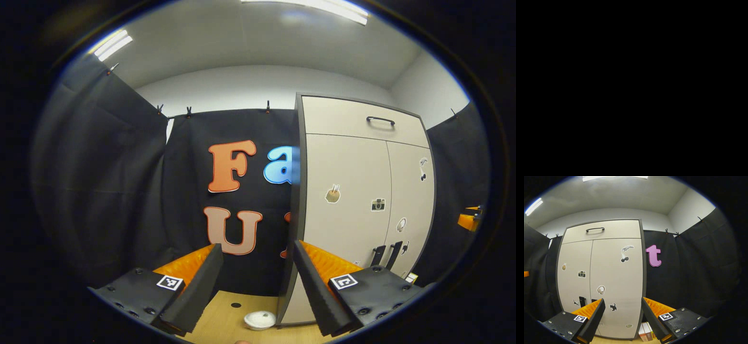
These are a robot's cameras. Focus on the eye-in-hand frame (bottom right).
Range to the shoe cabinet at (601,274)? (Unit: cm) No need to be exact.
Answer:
31 centimetres.
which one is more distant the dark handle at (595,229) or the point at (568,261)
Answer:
The dark handle at (595,229).
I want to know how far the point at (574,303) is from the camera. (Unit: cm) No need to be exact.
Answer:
25 centimetres.
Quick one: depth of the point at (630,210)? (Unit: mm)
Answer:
1595 millimetres.
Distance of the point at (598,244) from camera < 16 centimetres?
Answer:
Nope.
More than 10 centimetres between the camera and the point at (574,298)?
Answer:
Yep.
